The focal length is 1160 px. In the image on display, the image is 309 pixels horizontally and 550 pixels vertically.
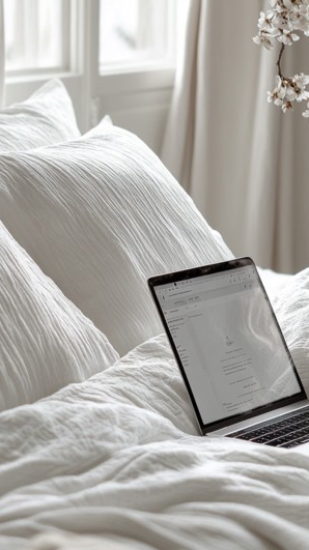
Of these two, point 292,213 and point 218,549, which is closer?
point 218,549

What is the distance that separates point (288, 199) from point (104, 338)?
62.9 inches

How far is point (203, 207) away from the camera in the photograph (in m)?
3.14

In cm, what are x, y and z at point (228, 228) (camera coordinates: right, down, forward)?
(20, -13, 321)

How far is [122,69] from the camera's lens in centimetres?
299

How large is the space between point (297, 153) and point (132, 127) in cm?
50

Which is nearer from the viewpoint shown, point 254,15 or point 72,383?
point 72,383

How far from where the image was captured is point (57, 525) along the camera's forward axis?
1172 mm

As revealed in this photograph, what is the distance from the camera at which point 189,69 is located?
3.04m

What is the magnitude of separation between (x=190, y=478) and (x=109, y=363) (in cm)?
42

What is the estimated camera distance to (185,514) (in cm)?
121

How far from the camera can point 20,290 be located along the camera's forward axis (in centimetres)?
155

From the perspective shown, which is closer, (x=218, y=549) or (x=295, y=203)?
(x=218, y=549)

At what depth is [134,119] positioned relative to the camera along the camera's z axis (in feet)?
9.96

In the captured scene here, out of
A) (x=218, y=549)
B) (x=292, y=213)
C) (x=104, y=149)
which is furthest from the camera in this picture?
(x=292, y=213)

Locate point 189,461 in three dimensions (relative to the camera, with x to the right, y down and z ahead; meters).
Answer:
(0.04, 0.21, 1.32)

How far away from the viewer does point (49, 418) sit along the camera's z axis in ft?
4.46

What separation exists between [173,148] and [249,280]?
139cm

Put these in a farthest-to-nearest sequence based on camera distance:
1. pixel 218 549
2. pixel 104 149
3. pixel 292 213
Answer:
1. pixel 292 213
2. pixel 104 149
3. pixel 218 549

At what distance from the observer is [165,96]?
3.11m

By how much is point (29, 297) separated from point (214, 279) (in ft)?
0.94

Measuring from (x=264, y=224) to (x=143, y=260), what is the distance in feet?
4.50

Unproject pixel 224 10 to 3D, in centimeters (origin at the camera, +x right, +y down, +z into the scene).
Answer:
(18, -69, 302)
